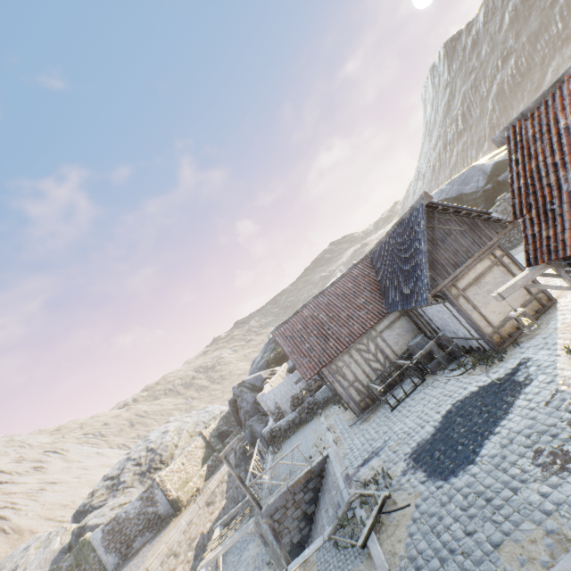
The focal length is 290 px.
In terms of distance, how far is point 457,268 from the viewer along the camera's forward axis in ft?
35.5

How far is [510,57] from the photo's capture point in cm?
7025

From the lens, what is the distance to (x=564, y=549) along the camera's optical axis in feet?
14.6

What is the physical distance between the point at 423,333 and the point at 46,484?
74.0 metres

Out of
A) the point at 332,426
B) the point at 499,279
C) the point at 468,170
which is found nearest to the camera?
the point at 499,279

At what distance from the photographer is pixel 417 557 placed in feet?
19.6

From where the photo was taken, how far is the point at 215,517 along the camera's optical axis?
68.4 feet

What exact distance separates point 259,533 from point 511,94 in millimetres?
97917

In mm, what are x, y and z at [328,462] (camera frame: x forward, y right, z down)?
(12539, 1900, 7778)

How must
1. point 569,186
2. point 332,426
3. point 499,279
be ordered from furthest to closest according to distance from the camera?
point 332,426
point 499,279
point 569,186

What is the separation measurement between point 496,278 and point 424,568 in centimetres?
931

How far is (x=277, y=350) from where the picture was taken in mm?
36594

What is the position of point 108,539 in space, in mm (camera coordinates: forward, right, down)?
(21344, -13240, 18976)

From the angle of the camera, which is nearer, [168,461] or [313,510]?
[313,510]

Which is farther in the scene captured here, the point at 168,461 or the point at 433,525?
the point at 168,461

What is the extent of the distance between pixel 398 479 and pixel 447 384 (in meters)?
4.31

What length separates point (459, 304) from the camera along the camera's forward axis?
10.5m

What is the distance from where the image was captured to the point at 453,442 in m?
8.05

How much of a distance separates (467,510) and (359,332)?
28.4 ft

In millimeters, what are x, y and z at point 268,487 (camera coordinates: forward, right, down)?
(14156, -863, 10020)

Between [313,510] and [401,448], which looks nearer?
[401,448]

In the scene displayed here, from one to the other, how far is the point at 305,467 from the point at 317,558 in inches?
197

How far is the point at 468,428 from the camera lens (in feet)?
26.6
